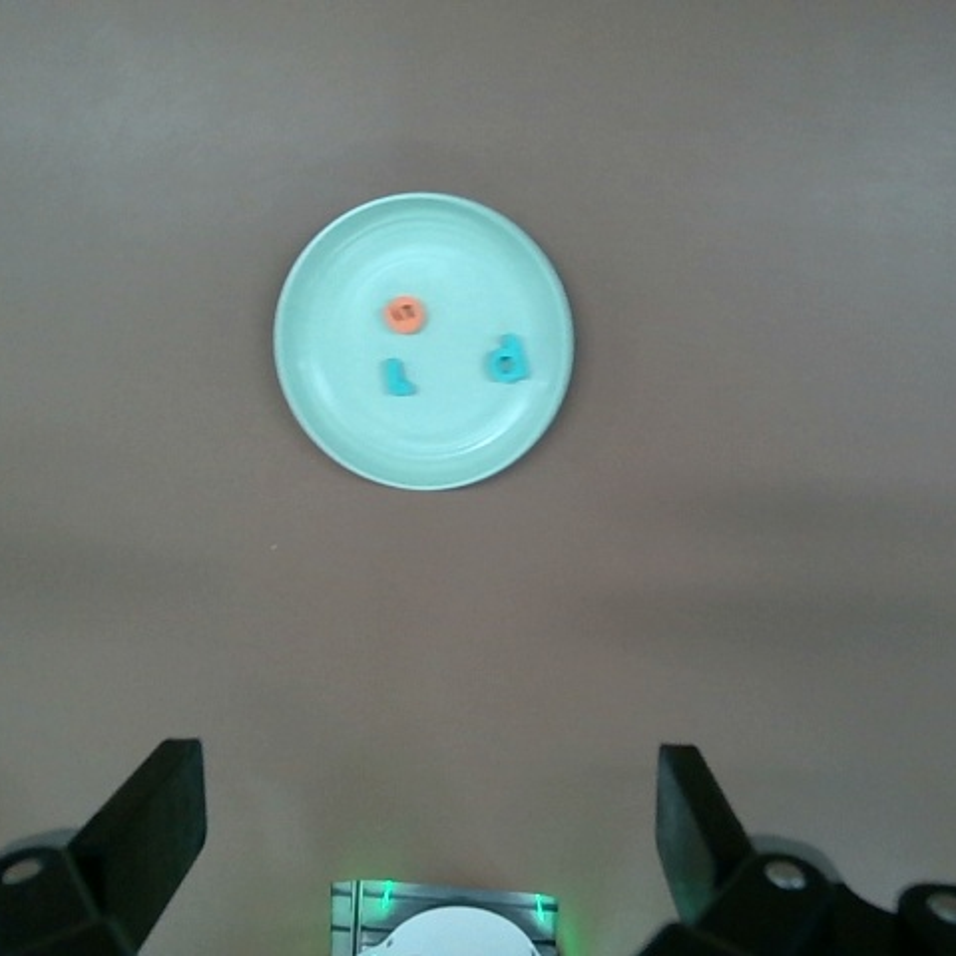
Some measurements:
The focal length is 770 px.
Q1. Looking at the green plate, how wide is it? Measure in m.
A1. ~0.201 meters.

